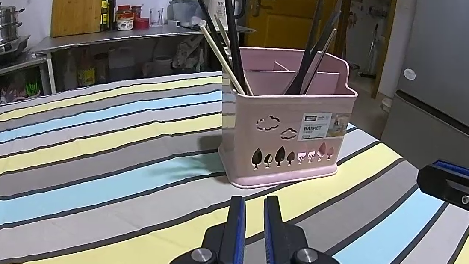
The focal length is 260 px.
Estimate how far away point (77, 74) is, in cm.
121.5
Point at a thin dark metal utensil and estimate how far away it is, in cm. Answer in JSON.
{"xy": [235, 53], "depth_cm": 24.6}
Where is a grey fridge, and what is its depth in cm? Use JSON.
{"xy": [468, 24], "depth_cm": 70.1}
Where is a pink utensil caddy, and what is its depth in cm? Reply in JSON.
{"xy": [278, 138], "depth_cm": 28.3}
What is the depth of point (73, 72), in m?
1.195
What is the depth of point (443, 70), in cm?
85.0
